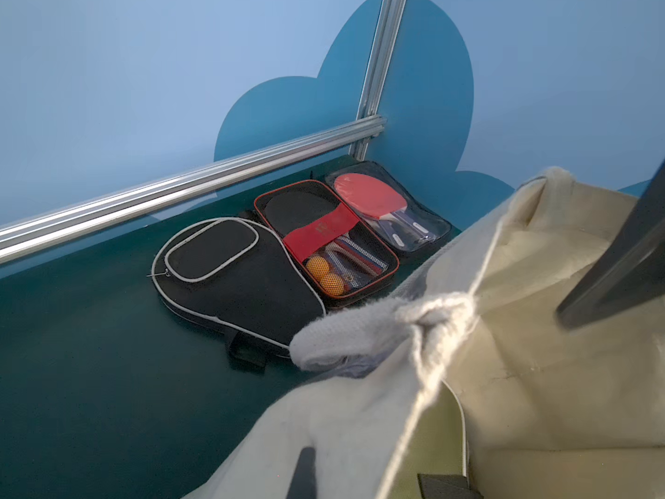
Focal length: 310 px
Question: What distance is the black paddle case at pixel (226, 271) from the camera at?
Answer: ~43.5 cm

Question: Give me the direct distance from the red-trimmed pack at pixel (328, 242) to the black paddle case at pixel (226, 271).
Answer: ~17.3 cm

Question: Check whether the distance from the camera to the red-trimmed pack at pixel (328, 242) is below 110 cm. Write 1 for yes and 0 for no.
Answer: 1

